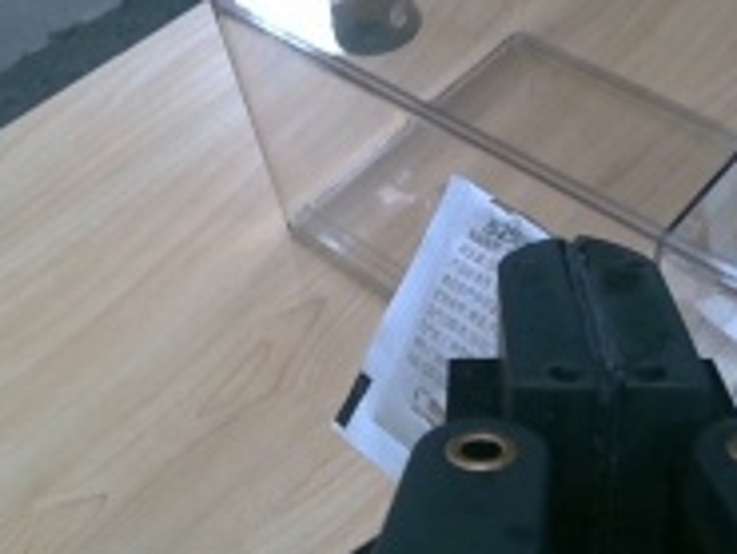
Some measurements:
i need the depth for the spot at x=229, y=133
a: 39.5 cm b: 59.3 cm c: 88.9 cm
a
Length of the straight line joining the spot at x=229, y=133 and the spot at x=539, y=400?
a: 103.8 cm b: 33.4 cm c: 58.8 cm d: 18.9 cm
b
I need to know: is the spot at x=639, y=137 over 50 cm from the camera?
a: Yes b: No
b
